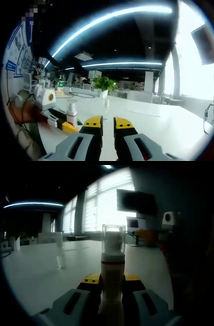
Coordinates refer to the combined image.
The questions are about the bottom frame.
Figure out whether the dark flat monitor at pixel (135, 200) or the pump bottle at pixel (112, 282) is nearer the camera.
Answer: The pump bottle.
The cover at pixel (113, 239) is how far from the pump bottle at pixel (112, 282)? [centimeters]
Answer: Around 5.6 cm.
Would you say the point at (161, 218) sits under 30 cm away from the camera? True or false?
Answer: False.
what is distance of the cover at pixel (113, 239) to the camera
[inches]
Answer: Around 3.1 in.
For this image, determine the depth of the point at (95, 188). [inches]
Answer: Around 69.7 in.
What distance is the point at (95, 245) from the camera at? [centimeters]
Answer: Around 71.2 cm.
